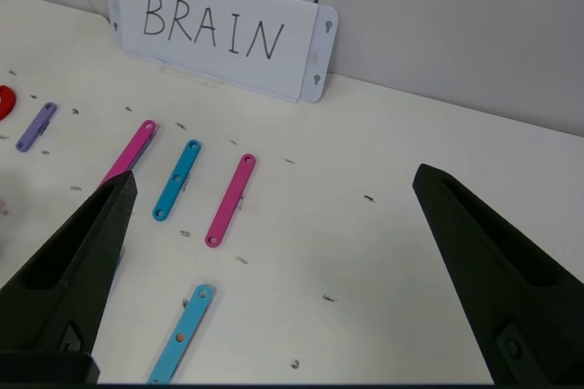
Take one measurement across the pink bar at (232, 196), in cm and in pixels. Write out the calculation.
Real span ≈ 12.8 cm
Edges: (210, 246), (251, 154)
Span in the image = √((251 - 210)² + (246 - 154)²) = 101 px
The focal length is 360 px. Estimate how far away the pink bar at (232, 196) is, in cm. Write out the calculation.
Distance from the camera = focal length × real span / span in the image = 360 × 12.8 / 101 = 45.6 cm
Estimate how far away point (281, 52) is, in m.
0.47
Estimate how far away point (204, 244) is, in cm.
43.0
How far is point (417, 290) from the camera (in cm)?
38.0
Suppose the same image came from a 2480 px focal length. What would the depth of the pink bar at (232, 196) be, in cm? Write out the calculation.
Distance from the camera = focal length × real span / span in the image = 2480 × 12.8 / 101 = 314.3 cm
